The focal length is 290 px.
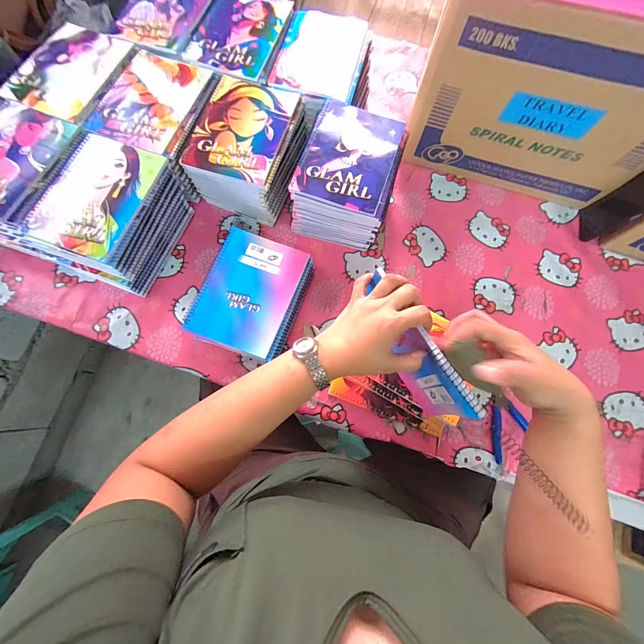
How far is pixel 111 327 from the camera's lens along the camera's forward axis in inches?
20.71

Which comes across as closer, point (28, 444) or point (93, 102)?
point (93, 102)

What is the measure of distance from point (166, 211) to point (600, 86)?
69.1 centimetres

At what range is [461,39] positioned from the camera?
1.328ft

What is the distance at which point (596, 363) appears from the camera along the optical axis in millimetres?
529

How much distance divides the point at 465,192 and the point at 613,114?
22.8 cm

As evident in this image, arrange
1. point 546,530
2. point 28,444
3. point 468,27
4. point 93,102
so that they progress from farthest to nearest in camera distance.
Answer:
point 28,444, point 93,102, point 468,27, point 546,530

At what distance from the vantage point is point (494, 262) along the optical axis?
22.80 inches

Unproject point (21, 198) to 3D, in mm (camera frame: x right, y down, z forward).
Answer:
(-469, -192, 453)

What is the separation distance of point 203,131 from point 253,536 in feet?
1.911

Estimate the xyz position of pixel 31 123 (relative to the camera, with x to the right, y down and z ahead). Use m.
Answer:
(-0.486, -0.333, 0.487)

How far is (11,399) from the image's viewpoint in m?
0.883

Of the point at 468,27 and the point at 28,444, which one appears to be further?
the point at 28,444

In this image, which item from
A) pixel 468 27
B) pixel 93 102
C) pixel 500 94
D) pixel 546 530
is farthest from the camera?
pixel 93 102

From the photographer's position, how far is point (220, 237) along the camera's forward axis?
22.77 inches

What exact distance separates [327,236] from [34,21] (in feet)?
2.702

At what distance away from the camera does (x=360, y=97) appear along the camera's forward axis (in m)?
0.635

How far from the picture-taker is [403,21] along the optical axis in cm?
121.2

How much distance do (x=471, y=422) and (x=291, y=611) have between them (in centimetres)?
41.5

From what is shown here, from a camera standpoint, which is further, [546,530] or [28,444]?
[28,444]

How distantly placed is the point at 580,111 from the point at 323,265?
1.513 ft

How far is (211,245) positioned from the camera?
57.5 cm

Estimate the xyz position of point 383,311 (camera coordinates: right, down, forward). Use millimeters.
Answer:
(66, -11, 312)
